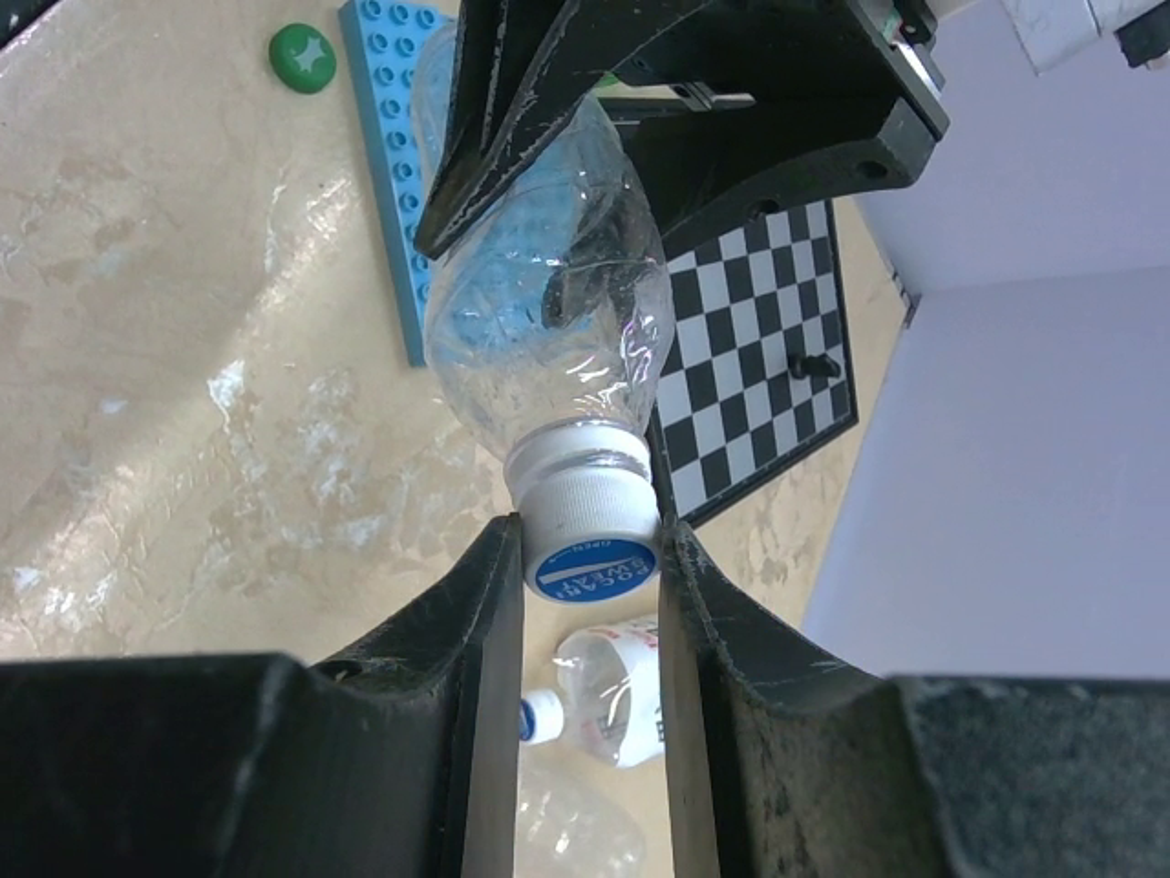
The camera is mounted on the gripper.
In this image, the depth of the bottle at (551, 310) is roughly 16.3 cm.
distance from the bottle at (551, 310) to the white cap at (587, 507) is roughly 4.9 cm
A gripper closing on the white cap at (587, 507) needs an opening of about 2.7 cm.
